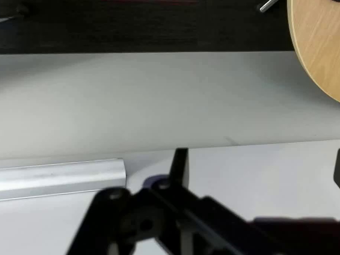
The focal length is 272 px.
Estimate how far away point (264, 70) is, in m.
1.122
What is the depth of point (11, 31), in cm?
119.9
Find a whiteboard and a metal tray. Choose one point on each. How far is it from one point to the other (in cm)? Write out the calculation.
Whiteboard: at (260, 183), depth ≈ 59.4 cm
Metal tray: at (49, 177), depth ≈ 55.4 cm
Difference across the image ≈ 43.8 cm
Depth difference = 59.4 - 55.4 = 4.0 cm
Total distance = √(difference across the image² + depth difference²) = √(43.8² + 4.0²) = 44.0 cm
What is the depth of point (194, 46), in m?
1.364
